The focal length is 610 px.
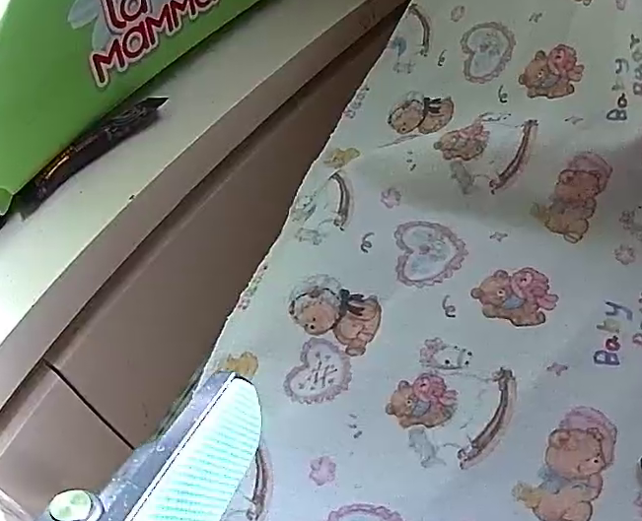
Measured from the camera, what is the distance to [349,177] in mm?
284

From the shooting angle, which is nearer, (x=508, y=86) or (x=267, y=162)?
(x=508, y=86)

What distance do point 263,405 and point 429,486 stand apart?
0.228 ft

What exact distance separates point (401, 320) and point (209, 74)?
20.7 cm

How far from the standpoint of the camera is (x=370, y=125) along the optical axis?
0.321m

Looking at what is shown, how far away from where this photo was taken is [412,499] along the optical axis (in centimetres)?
18.9

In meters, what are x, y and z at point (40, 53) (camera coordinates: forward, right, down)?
(0.267, -0.146, -0.095)

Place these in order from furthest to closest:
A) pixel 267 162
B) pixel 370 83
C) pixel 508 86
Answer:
pixel 267 162 → pixel 370 83 → pixel 508 86

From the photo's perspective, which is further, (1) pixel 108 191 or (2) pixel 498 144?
(1) pixel 108 191

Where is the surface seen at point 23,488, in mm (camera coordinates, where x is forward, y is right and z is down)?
(267, -159, 114)

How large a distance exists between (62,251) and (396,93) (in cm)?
19.6

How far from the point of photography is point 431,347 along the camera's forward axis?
0.228 m

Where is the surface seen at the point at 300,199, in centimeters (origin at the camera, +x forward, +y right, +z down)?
(29.6, -1.0, -2.9)

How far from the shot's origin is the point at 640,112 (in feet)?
0.730

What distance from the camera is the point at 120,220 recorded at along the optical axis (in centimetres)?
28.9

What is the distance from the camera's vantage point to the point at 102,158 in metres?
0.320

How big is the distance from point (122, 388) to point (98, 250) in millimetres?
84

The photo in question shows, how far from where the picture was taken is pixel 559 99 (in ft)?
0.845

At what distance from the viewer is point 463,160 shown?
0.262m

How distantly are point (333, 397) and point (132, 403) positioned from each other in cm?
16.3

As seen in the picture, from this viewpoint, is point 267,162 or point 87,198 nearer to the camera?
point 87,198

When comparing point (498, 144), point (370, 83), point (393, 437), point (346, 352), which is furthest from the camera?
point (370, 83)

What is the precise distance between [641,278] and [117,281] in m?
0.254
